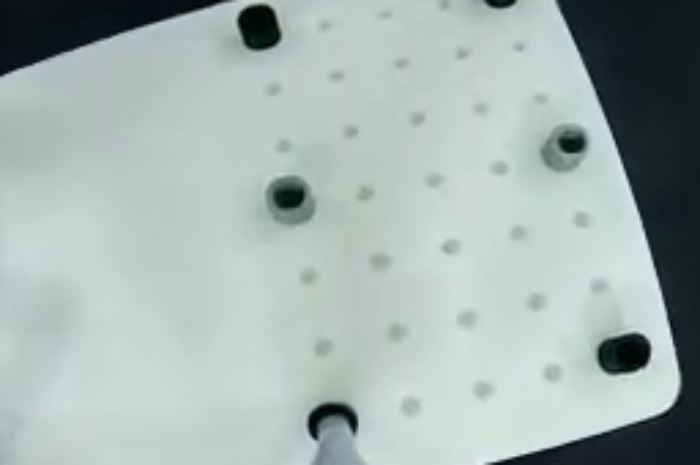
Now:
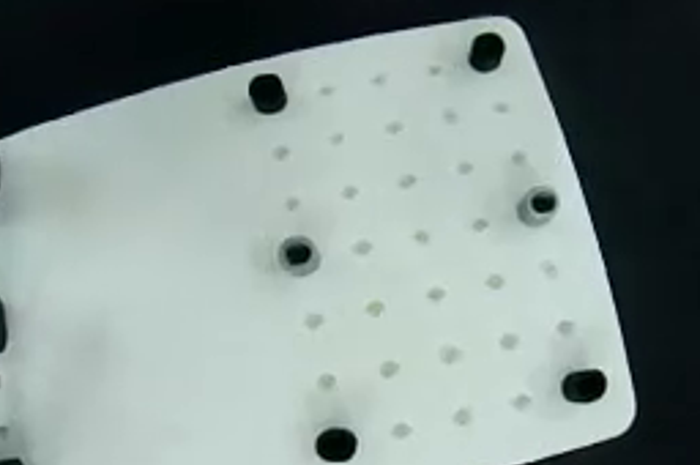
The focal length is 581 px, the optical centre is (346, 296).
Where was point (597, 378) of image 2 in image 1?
[638, 344]
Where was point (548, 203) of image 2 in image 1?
[576, 144]
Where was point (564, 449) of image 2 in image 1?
[603, 429]
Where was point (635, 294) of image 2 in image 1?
[674, 252]
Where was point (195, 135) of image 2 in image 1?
[178, 73]
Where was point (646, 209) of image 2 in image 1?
[682, 160]
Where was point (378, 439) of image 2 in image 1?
[383, 415]
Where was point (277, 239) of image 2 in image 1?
[266, 181]
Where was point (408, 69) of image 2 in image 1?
[416, 3]
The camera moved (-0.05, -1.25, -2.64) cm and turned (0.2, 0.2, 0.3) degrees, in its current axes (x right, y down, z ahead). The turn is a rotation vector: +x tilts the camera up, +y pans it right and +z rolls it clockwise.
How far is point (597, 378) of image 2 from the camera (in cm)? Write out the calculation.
Same point in image 1: (638, 344)
Lens distortion: too large to triangulate
Depth ≈ 16.7 cm
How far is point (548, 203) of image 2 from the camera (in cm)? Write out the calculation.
Same point in image 1: (576, 144)
Lens distortion: too large to triangulate
Depth ≈ 17.8 cm
